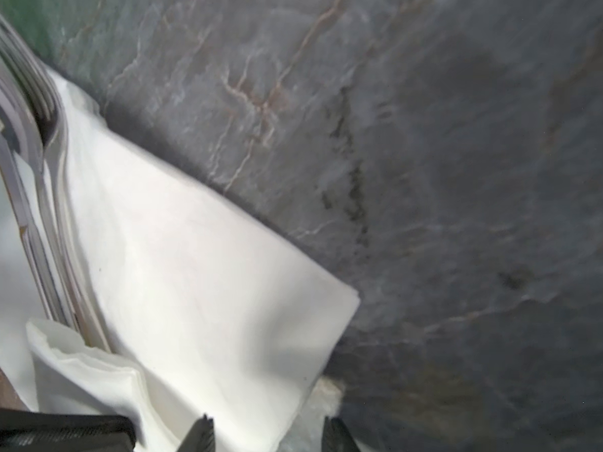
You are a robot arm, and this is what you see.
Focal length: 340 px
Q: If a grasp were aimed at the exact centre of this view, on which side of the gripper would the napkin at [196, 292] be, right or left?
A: Left
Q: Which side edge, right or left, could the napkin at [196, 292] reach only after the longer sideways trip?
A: Right
